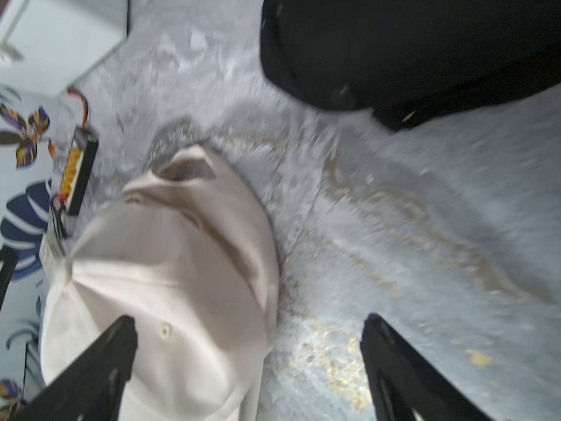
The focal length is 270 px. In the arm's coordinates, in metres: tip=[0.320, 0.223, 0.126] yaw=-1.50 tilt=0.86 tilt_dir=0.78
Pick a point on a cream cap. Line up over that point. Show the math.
Cream cap: pixel (169, 253)
Spot straight below the gripper: (354, 278)
Gap right in the image: about -0.103 m
Gap up in the image: about 0.014 m
Image right, in the arm's axes = (cos(yaw), sin(yaw)) = (cos(-1.50), sin(-1.50)) = (0.071, -0.997)
Image up, in the arm's axes = (-sin(yaw), cos(yaw)) = (0.997, 0.071)
Move = gap right * image right + gap up * image up = -0.103 * (0.071, -0.997) + 0.014 * (0.997, 0.071) = (0.007, 0.104) m
Goal = tip + move = (0.320, 0.223) + (0.007, 0.104) = (0.327, 0.327) m
Length of the move = sqrt(0.007^2 + 0.104^2) = 0.104 m
Lined up to begin with (within 0.02 m)? 0.104 >= 0.02, so no
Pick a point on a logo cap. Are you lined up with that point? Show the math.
Logo cap: pixel (440, 24)
Spot straight below the gripper: (354, 278)
Gap right in the image: about 0.062 m
Gap up in the image: about 0.115 m
Image right, in the arm's axes = (cos(yaw), sin(yaw)) = (cos(-1.50), sin(-1.50)) = (0.071, -0.997)
Image up, in the arm's axes = (-sin(yaw), cos(yaw)) = (0.997, 0.071)
Move = gap right * image right + gap up * image up = 0.062 * (0.071, -0.997) + 0.115 * (0.997, 0.071) = (0.119, -0.054) m
Goal = tip + move = (0.320, 0.223) + (0.119, -0.054) = (0.439, 0.169) m
Length of the move = sqrt(0.119^2 + (-0.054)^2) = 0.131 m
Lined up (within 0.02 m)? 0.131 >= 0.02, so no
